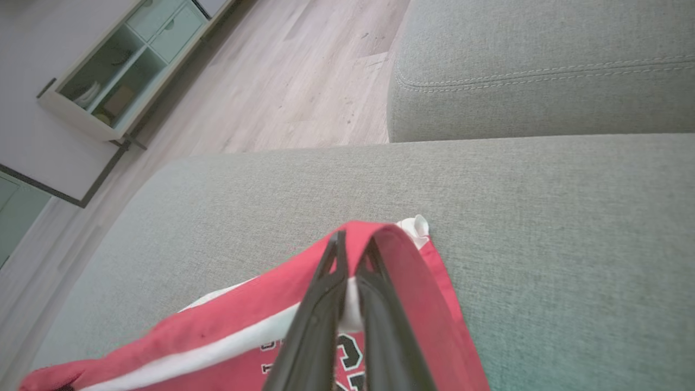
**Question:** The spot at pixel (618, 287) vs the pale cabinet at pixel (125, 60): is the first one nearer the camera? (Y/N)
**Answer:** Y

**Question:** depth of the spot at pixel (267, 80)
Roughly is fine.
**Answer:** about 131 centimetres

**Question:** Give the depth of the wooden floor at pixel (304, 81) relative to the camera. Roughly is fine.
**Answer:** about 113 centimetres

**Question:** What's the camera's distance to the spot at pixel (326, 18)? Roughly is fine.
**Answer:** about 133 centimetres

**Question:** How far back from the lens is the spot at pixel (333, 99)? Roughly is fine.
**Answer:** about 98 centimetres

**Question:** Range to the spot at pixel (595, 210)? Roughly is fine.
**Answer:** about 14 centimetres

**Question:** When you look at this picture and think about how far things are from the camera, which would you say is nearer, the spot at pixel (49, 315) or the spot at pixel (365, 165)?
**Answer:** the spot at pixel (365, 165)

